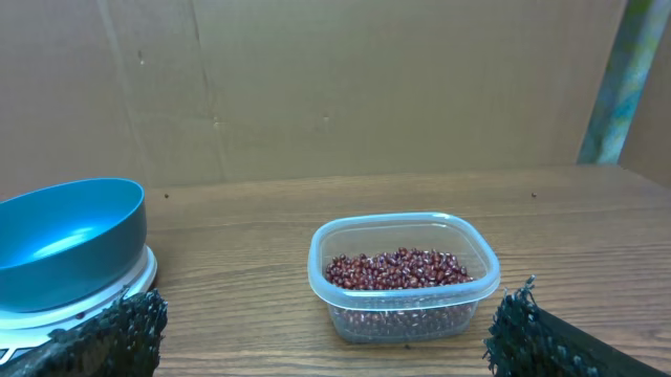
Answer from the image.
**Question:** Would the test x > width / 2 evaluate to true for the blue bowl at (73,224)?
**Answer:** no

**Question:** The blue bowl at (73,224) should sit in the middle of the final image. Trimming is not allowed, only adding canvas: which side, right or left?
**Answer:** left

